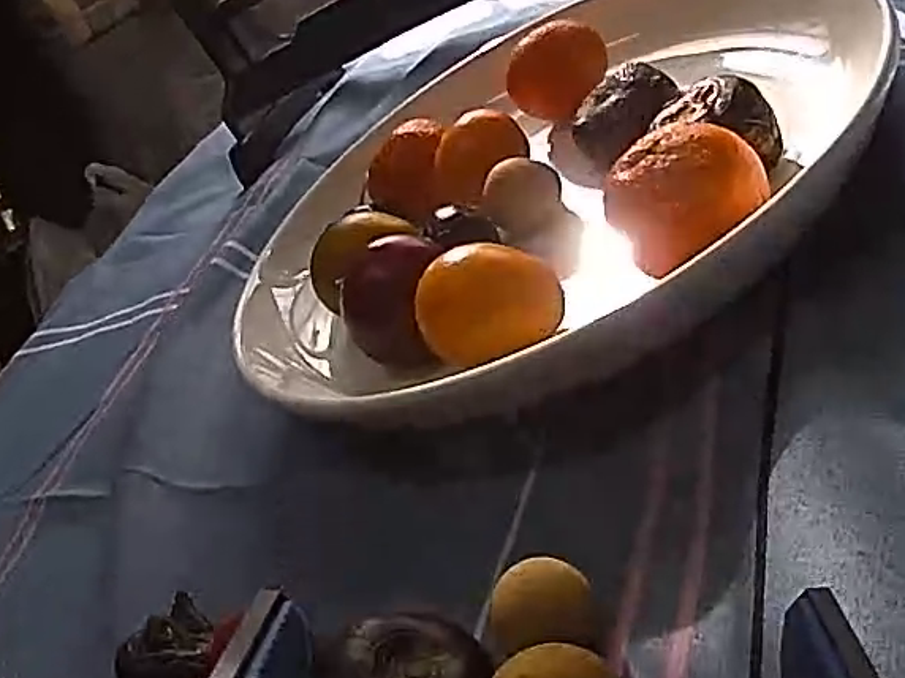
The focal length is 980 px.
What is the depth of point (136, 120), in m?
1.625
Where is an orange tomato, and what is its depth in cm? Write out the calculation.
Location: (484, 302)
Edges: (416, 323), (557, 276)
Size in the image = sqrt((557 - 416)**2 + (323 - 276)**2) = 149 px
Real size ~ 4.2 cm
Distance from the camera = focal length * real size / size in the image = 980 * 4.2 / 149 = 27.6 cm
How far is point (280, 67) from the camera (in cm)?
64.5
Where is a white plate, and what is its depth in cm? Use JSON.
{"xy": [793, 24], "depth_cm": 34.3}
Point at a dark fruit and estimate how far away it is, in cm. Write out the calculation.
Location: (635, 95)
Edges: (580, 152), (658, 68)
Size in the image = sqrt((658 - 580)**2 + (152 - 68)**2) = 115 px
Real size ~ 4.2 cm
Distance from the camera = focal length * real size / size in the image = 980 * 4.2 / 115 = 35.8 cm
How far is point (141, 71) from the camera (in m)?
1.554
